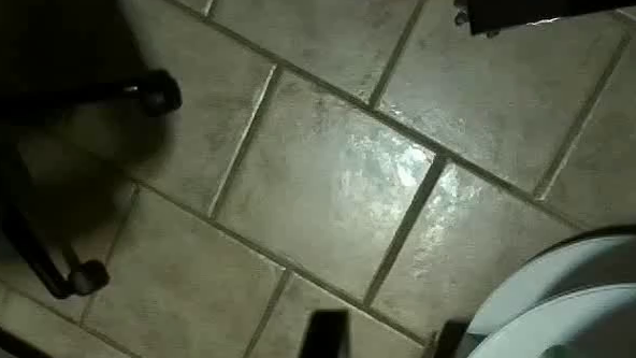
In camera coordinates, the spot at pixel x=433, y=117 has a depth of 131.4 centimetres.
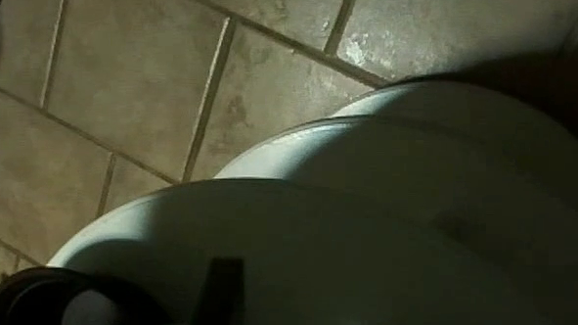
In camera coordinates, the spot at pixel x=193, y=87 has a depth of 123.9 centimetres.
